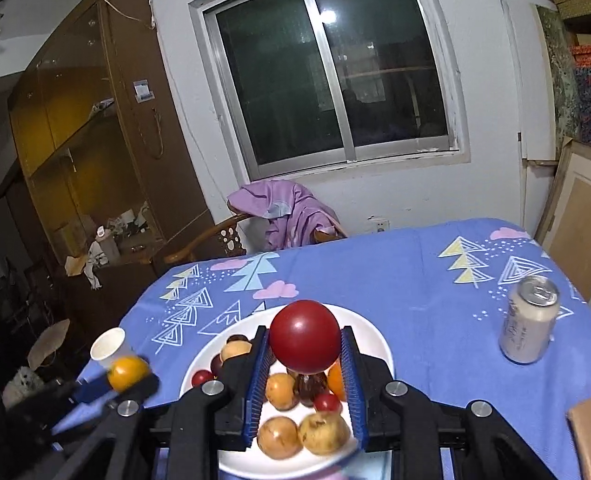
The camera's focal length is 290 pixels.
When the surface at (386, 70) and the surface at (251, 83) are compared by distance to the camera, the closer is the surface at (386, 70).
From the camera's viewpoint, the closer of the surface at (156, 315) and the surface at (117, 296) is the surface at (156, 315).
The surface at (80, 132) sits 4 ft from the camera.
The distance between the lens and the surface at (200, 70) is 4 ft.
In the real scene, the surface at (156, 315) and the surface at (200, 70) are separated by 4 ft, point to point.
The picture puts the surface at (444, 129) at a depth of 4 ft.
